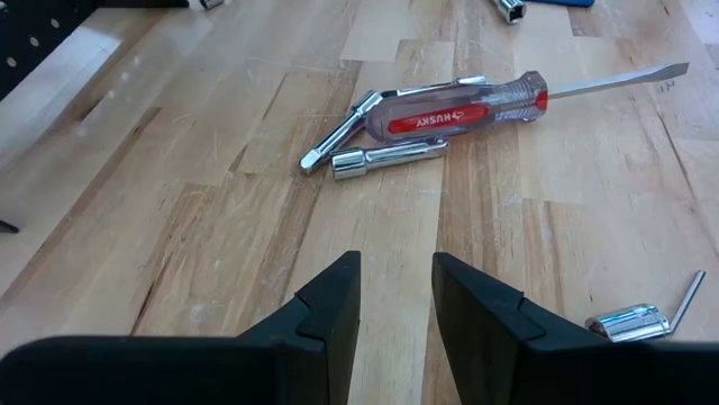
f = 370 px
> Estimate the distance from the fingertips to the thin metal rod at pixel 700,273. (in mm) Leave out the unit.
160
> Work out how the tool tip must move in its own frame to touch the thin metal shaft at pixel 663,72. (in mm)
191 to the right, then 57 up, then 162 forward
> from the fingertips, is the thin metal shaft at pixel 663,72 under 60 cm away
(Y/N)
Y
